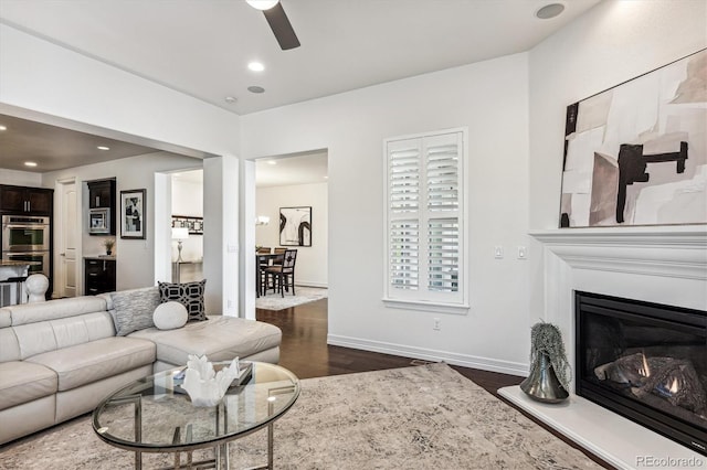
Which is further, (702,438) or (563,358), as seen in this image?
(563,358)

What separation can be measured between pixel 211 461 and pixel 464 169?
123 inches

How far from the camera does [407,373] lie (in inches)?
135

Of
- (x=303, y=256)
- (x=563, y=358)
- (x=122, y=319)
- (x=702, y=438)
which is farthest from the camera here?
(x=303, y=256)

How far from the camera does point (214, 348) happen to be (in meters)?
2.95

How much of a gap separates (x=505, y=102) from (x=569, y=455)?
2.91 meters

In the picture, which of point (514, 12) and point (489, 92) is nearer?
point (514, 12)

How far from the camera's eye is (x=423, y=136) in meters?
3.83

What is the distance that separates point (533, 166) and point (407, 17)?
5.61 feet

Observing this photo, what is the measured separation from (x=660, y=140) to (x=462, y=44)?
1768 mm

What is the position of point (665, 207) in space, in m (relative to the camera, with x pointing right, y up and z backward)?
(1.87, 0.16, -2.18)

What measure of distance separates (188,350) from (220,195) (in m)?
2.47

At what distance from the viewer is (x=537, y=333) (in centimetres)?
279

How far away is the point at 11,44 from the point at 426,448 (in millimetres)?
4316

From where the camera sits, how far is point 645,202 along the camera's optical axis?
229 cm

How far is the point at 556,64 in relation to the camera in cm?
307

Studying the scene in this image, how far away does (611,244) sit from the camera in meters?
2.45

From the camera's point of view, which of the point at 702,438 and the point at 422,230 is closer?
the point at 702,438

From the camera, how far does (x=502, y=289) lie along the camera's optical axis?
3.49 m

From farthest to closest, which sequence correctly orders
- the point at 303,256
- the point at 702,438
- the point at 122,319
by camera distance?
the point at 303,256, the point at 122,319, the point at 702,438

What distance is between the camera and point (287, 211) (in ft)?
32.7

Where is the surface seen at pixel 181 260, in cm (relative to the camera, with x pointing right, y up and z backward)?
(-370, -56, -784)

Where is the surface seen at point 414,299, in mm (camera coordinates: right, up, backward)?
(655, -691, -3889)
